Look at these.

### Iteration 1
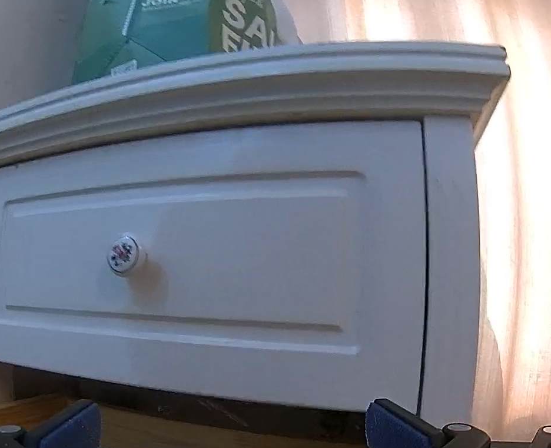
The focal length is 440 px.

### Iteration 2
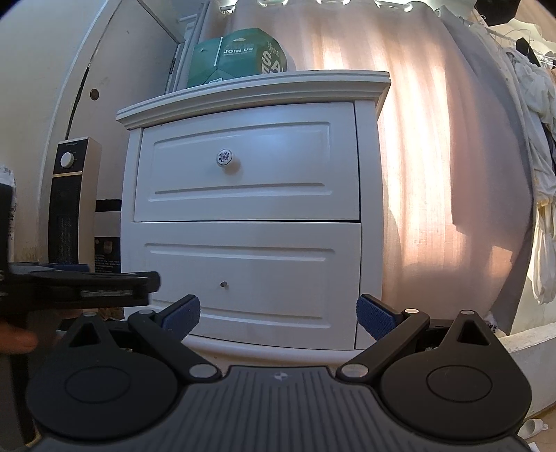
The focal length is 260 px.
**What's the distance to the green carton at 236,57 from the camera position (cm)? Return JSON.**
{"answer_cm": 43.3}

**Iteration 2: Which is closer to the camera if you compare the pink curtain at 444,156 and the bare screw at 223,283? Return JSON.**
{"answer": "bare screw"}

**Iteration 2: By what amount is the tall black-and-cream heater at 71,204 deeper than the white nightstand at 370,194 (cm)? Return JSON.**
{"answer_cm": 10.1}

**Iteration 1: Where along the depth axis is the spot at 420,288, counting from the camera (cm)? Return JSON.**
{"answer_cm": 25.8}

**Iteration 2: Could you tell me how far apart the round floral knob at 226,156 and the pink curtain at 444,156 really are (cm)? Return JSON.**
{"answer_cm": 79.8}

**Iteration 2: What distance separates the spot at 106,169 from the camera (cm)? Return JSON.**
{"answer_cm": 73.3}

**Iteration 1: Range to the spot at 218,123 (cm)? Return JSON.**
{"answer_cm": 31.0}

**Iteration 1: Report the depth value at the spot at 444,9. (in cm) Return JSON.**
{"answer_cm": 76.9}

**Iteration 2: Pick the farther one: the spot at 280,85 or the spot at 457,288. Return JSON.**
{"answer": "spot at 457,288"}

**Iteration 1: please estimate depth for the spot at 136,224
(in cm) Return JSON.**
{"answer_cm": 31.4}

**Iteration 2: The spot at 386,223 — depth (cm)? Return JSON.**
{"answer_cm": 71.7}

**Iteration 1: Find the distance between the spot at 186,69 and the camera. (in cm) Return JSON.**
{"answer_cm": 29.5}

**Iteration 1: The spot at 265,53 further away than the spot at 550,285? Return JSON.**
{"answer": false}

